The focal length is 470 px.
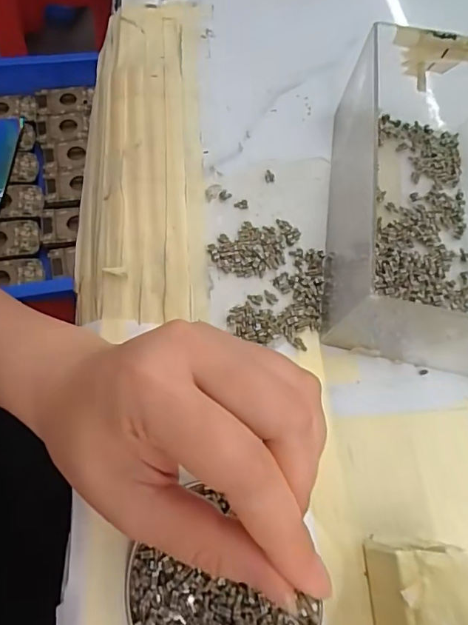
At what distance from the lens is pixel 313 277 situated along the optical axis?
0.919ft

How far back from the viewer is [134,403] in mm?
148

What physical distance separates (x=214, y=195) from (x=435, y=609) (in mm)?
220

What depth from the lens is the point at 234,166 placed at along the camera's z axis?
0.306m

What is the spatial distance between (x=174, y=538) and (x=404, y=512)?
0.429ft

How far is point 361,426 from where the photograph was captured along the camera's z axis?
0.260 metres

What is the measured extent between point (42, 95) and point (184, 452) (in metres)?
0.661

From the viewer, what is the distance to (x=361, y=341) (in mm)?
263

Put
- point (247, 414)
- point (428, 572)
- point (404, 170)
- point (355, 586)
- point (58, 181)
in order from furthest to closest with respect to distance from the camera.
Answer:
point (58, 181), point (404, 170), point (355, 586), point (428, 572), point (247, 414)

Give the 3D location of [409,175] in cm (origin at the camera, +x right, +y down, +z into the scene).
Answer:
(11.2, -9.3, 31.9)

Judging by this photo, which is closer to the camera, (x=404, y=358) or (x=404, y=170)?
(x=404, y=358)

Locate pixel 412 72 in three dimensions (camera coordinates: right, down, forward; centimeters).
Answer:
(10.9, -15.3, 29.5)

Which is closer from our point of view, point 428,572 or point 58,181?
point 428,572

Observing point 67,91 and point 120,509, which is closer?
point 120,509

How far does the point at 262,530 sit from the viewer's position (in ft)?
0.479

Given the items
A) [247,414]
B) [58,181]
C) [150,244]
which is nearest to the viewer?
[247,414]

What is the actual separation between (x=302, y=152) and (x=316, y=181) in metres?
0.024

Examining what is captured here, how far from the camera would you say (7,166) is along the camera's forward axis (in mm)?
574

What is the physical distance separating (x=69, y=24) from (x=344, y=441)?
1482 mm

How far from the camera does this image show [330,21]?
0.450 m

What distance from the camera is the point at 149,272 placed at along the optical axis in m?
0.259

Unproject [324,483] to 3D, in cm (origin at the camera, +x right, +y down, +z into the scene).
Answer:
(3.9, 7.7, 24.7)

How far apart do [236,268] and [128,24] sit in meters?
0.225
